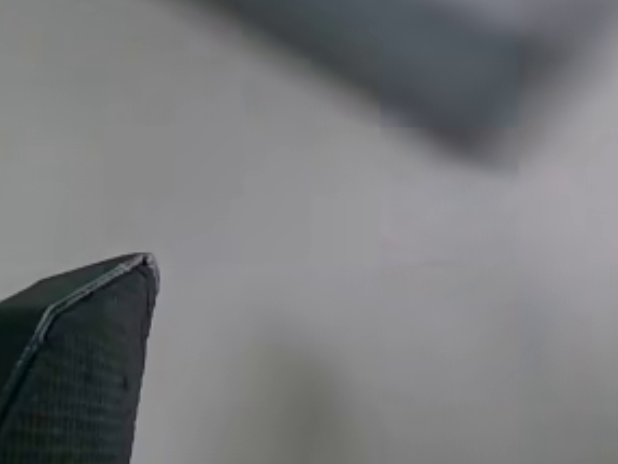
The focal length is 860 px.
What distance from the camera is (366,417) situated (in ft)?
0.516

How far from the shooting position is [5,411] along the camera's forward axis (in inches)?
2.59

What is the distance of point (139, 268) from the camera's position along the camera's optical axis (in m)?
0.099

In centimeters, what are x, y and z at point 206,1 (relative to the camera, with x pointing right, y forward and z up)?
(-2.9, 24.6, 6.6)

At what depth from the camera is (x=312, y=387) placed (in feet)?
0.521

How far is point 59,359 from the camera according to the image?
7.5 centimetres

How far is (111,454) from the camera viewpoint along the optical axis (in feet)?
0.288

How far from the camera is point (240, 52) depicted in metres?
0.233

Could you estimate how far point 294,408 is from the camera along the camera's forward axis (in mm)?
155

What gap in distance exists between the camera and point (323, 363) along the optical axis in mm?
163

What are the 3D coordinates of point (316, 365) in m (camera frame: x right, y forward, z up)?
(0.002, 0.162, -0.025)
